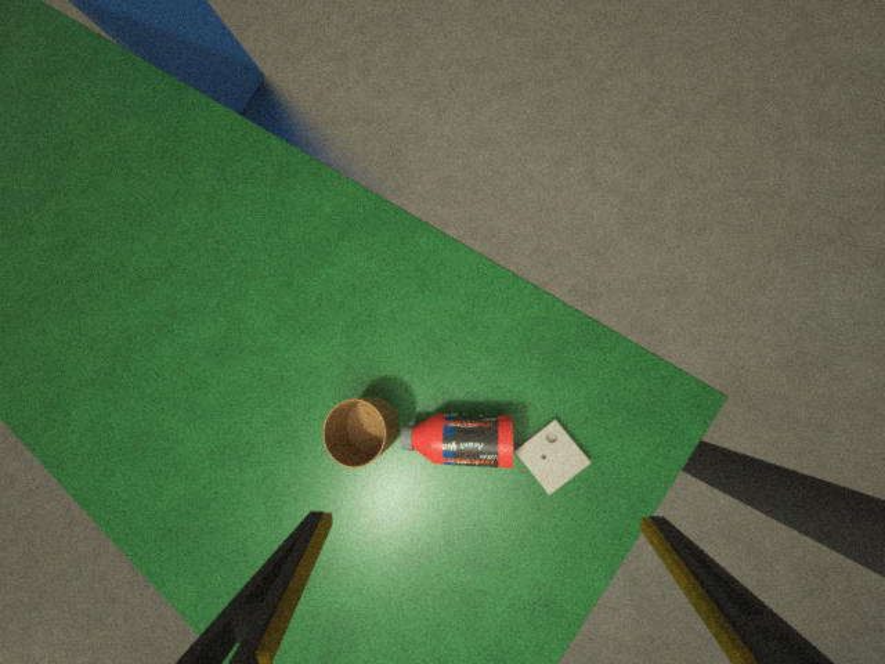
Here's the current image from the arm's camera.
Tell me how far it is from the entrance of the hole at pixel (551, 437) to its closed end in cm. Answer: 0.7 centimeters
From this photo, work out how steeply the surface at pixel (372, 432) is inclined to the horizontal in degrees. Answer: 0 deg
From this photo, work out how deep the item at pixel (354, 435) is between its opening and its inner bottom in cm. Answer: 5.5 centimeters
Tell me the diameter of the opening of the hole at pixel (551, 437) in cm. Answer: 1.3 centimeters
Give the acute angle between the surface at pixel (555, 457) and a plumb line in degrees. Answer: 90 deg
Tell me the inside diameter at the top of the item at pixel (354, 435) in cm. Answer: 7.3 centimeters
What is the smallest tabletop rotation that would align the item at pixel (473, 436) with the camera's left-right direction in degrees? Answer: 0 deg
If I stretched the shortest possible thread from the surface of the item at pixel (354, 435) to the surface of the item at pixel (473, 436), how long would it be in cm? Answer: 1.2 centimeters
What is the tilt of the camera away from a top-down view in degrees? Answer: 12 deg
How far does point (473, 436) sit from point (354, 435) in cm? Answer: 16.7 centimeters
